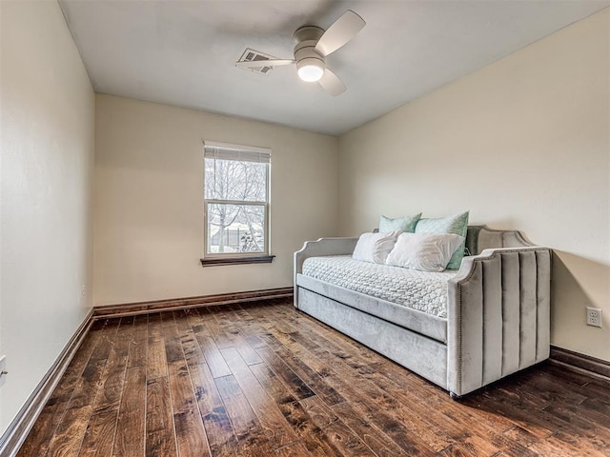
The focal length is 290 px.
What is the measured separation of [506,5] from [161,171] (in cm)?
337

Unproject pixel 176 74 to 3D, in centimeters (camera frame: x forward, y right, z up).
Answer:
(269, -118, 142)

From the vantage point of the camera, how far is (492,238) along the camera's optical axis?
2.37 metres

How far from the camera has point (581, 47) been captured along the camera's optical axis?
1.94 metres

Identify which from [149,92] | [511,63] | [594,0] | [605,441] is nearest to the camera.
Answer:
[605,441]

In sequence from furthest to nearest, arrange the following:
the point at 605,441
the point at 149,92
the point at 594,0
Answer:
the point at 149,92 → the point at 594,0 → the point at 605,441

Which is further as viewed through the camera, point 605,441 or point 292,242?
point 292,242

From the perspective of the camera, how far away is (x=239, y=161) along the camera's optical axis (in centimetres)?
381

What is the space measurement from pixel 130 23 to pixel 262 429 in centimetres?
264

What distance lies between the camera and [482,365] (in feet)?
5.41

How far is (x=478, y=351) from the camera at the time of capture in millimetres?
1623

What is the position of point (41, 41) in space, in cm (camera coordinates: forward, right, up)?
(159, -143, 102)

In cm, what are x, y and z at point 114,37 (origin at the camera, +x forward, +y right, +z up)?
(216, -141, 141)

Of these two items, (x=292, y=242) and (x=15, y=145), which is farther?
(x=292, y=242)

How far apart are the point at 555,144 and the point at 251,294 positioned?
337 centimetres

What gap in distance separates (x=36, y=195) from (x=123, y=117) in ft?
6.68

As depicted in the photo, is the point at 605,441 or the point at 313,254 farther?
the point at 313,254

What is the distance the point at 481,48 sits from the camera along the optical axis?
2.23m

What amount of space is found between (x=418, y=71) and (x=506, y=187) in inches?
49.2

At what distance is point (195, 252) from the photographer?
3.53 metres

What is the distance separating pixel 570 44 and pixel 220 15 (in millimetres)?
2374

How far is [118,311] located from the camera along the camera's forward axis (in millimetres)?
3121

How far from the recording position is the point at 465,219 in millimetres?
2465
